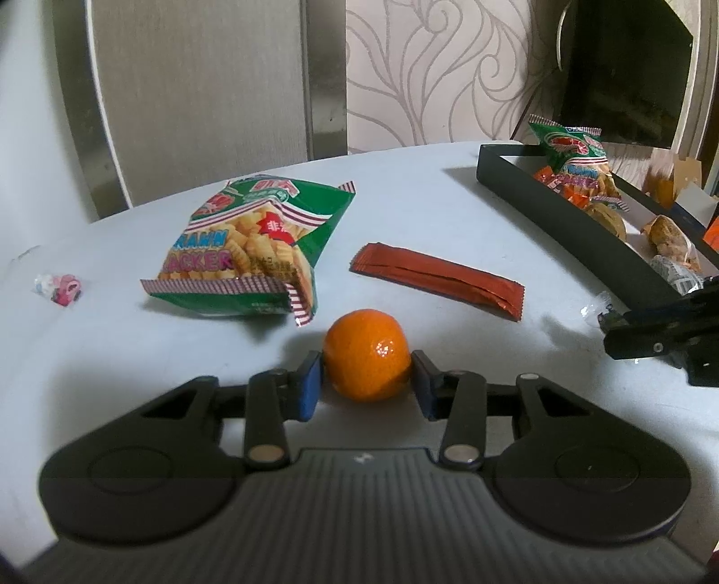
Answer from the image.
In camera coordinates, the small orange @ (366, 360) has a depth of 0.13 m.
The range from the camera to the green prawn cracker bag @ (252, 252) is 0.16 m.
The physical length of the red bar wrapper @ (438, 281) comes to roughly 0.12 m.
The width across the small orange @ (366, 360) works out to 0.04 m.
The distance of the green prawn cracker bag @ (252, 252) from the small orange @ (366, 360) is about 0.08 m.
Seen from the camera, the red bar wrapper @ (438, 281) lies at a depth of 0.21 m.
